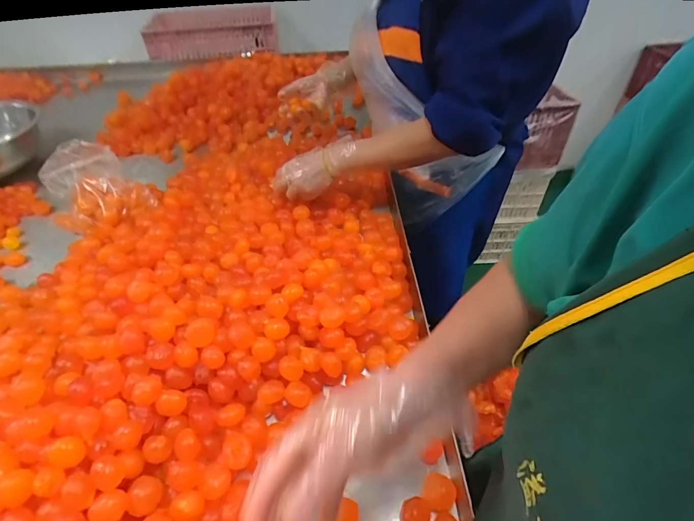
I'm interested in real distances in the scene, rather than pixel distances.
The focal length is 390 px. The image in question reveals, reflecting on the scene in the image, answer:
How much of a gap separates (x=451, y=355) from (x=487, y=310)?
5.8 centimetres

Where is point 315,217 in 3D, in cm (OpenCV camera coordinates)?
(-5.9, -7.9, 71.8)

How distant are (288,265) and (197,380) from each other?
0.204 metres

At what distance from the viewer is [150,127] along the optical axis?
3.188 feet

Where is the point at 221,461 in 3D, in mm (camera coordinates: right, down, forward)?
(-134, 214, 416)

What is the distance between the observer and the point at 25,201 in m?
0.781

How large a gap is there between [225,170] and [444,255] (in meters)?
0.511

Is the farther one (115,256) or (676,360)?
(115,256)

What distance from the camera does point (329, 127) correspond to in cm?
97.0

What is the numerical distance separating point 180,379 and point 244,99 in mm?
789

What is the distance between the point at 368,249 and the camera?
65.2 centimetres

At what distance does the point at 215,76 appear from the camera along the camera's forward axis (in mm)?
983

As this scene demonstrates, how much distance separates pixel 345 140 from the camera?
0.665 metres

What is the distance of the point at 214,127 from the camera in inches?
37.06

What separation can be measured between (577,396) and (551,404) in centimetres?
1.8

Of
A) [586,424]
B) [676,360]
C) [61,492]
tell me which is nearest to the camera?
[676,360]

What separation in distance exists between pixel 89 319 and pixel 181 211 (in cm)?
25.4

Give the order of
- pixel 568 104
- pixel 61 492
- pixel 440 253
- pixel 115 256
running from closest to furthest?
pixel 61 492, pixel 115 256, pixel 440 253, pixel 568 104

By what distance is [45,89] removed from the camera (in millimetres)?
1119

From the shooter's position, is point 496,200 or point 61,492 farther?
point 496,200

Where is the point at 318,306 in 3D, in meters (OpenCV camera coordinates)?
(-0.038, 0.062, 0.522)

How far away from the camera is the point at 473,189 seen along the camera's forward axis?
778mm

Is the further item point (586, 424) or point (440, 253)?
point (440, 253)
